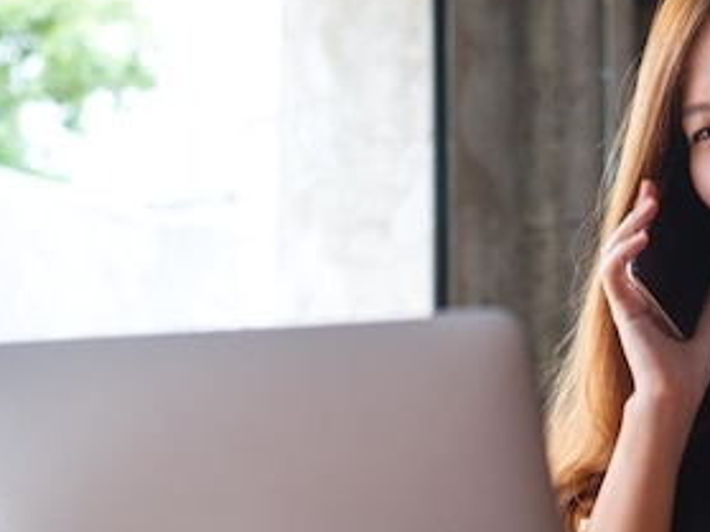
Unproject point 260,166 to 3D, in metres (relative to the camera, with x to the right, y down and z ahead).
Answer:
(-0.27, -0.28, 4.27)

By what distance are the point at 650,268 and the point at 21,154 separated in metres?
5.20

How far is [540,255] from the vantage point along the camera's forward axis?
3.30 m

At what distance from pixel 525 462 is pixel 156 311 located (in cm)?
582

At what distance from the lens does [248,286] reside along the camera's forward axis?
4.73 m

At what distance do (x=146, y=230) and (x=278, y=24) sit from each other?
9.59ft

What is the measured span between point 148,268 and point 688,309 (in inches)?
195

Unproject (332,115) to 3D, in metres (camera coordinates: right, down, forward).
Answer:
(-0.05, -0.34, 3.31)

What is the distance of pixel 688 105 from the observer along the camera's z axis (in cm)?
144

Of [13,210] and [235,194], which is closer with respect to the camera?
[235,194]

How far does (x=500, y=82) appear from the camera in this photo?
3313 millimetres

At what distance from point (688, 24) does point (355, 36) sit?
193cm

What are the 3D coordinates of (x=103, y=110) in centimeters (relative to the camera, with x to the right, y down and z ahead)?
(-106, -66, 639)

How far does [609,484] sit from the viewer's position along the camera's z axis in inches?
54.5

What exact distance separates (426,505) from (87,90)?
602 centimetres

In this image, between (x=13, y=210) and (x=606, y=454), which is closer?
(x=606, y=454)

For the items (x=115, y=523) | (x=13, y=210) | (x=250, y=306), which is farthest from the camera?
(x=13, y=210)

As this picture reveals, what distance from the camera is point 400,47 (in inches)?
126

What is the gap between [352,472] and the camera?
2.26 feet

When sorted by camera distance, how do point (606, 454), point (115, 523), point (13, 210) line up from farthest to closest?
point (13, 210) > point (606, 454) > point (115, 523)

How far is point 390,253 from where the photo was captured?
3142mm

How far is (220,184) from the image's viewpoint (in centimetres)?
480

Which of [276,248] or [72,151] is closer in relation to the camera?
[276,248]
